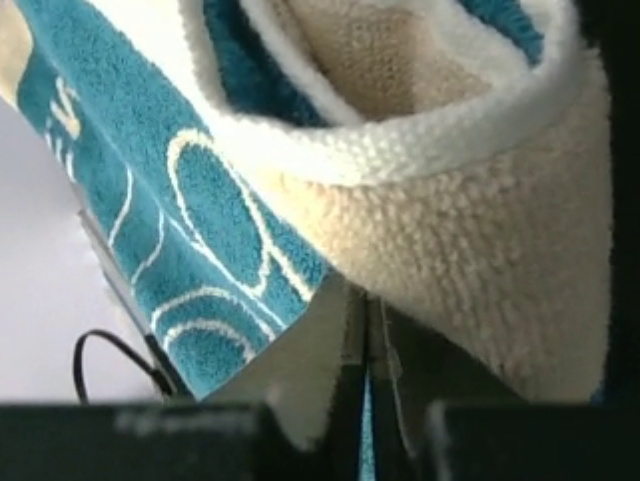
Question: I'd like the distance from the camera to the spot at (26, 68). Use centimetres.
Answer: 31.6 cm.

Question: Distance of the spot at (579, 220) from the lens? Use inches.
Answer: 3.5 in.

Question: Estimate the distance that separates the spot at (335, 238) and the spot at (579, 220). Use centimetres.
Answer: 2.9 cm.

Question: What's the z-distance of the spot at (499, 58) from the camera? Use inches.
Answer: 3.4 in.

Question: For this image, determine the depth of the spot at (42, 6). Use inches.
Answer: 9.5 in.

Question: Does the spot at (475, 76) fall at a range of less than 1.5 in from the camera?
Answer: No.

